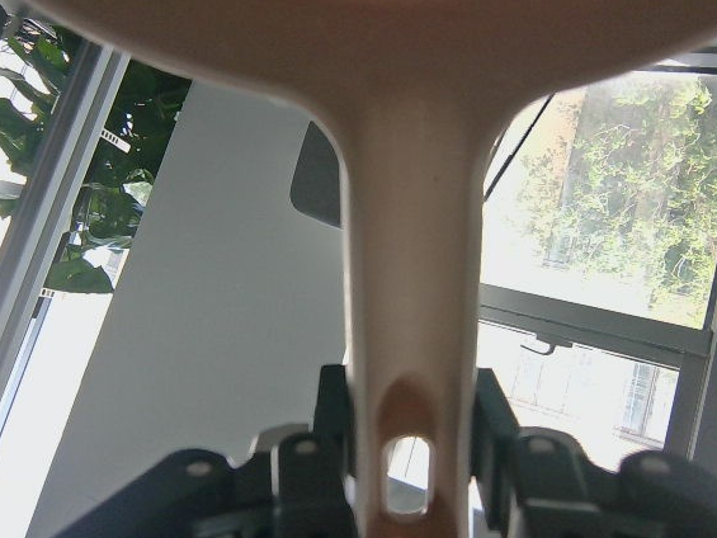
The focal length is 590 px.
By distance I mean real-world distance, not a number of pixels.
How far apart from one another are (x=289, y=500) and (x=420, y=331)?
0.173 ft

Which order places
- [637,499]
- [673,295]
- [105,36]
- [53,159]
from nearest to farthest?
[637,499] → [105,36] → [53,159] → [673,295]

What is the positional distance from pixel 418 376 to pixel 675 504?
57mm

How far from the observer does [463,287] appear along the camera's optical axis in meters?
0.13

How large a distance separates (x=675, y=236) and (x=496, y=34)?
4.008 ft

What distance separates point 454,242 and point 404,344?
0.086 feet

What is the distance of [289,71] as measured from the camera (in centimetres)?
13.6

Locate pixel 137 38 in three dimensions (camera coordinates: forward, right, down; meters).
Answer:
(0.130, -0.049, -0.051)

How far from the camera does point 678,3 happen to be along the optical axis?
128mm

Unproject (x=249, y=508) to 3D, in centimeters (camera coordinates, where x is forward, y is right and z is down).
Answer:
(10.9, -2.0, 4.4)

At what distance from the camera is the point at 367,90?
0.437 feet

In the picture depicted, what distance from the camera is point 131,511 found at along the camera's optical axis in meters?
0.10

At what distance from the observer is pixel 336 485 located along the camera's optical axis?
10.1 cm

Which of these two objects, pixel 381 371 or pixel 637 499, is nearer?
pixel 637 499

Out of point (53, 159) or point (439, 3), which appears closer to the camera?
point (439, 3)

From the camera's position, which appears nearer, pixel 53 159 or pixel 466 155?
pixel 466 155

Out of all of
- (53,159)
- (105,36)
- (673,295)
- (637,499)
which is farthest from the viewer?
(673,295)

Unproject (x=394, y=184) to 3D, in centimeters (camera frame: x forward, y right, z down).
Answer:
(13.2, 0.8, -1.9)

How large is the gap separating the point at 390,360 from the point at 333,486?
43mm

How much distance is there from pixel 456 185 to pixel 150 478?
0.279ft

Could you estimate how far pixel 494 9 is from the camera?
0.14 m

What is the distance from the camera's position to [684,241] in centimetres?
117.4

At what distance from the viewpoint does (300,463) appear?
10.6 centimetres
